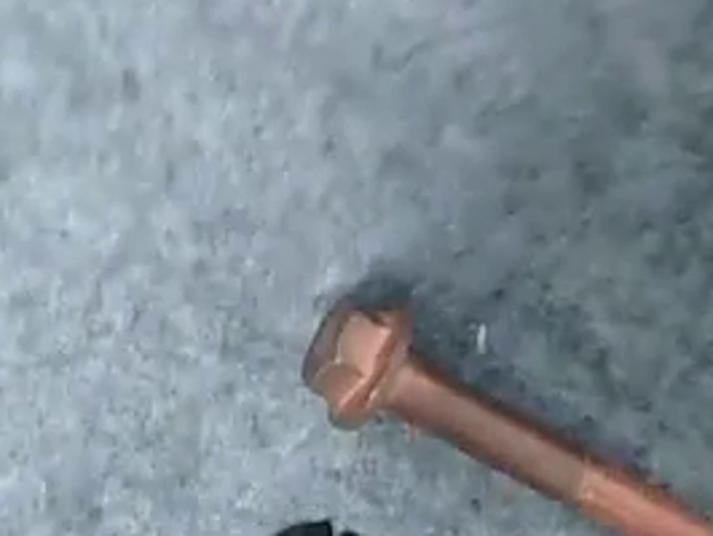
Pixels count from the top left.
distance the spot at pixel 194,68 and the copper bolt at 507,440
Measure in inches.
2.9 in

What's the depth to the copper bolt at 507,440? Measure in inches.
7.2 in

The spot at pixel 414,521 — depth? Measure in inches.
7.6 in

